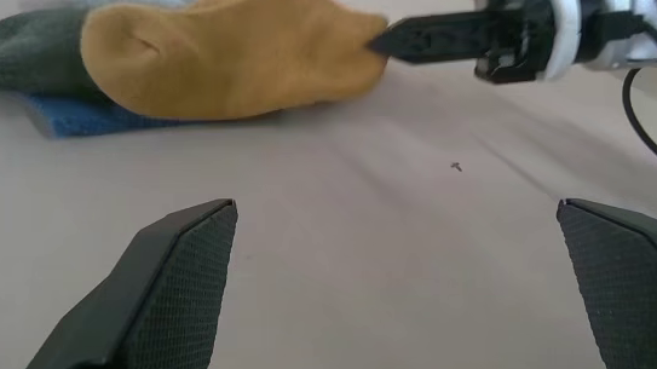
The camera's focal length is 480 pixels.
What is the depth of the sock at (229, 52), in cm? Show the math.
True size ≈ 16.5 cm
Opposite edges: (91, 75), (384, 28)
Size in pixels = √((384 − 91)² + (75 − 28)²) = 297 px
Depth = focal length × true size / size in pixels = 480 × 16.5 / 297 = 26.7 cm
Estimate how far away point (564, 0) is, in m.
0.252
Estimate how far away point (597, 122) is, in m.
0.371
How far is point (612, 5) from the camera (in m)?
0.267
